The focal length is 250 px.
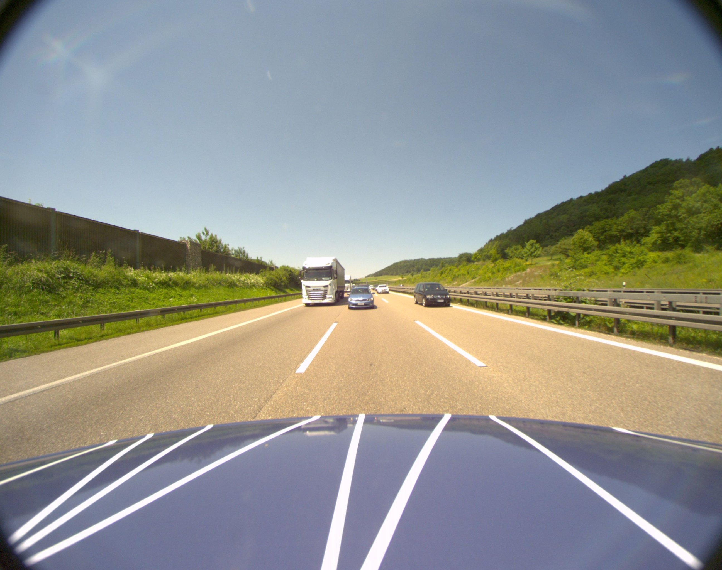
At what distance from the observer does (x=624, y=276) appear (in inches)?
1206

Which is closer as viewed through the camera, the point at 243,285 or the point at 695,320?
the point at 695,320

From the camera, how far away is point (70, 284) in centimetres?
1160

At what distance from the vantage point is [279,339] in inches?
323

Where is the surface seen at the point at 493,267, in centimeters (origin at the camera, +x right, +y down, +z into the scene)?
(3715, -592, 7195)

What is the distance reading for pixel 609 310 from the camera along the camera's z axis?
28.3ft

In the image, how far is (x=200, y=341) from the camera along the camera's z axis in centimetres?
821

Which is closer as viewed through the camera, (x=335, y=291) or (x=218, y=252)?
(x=335, y=291)

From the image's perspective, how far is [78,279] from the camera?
12.1 m

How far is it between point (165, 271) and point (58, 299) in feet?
34.4

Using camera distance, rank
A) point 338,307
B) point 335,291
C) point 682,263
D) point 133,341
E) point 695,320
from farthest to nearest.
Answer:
point 682,263 → point 335,291 → point 338,307 → point 133,341 → point 695,320

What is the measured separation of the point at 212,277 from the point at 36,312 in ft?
45.5

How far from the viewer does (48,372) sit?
542cm

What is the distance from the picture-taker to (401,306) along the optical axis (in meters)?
18.9

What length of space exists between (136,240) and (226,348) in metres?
17.0

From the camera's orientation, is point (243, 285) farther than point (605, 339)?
Yes

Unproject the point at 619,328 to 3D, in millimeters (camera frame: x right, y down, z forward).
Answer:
(7507, 1175, 7408)

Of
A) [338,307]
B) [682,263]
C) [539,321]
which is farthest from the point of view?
[682,263]

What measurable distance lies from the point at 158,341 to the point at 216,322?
440 cm

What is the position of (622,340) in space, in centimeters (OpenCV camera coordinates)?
(736, 148, 716)

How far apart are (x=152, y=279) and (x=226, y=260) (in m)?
14.9

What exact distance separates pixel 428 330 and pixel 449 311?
608 centimetres

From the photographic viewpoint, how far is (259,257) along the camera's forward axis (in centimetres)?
4975
